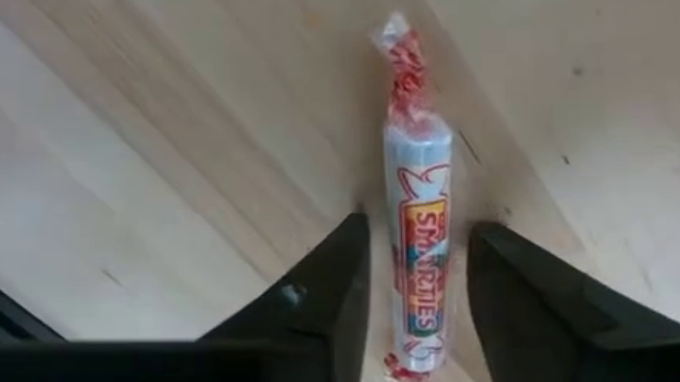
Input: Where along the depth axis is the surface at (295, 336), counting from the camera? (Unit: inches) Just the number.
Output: 2.4
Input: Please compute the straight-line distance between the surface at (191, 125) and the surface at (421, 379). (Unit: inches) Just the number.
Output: 3.0
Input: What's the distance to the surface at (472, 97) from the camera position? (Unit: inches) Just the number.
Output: 3.5
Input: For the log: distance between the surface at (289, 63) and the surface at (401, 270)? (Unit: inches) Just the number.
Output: 1.8
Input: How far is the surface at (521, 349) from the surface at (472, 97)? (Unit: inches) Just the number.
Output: 1.7
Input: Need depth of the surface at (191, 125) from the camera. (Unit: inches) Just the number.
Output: 4.1
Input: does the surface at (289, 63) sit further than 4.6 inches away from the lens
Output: no
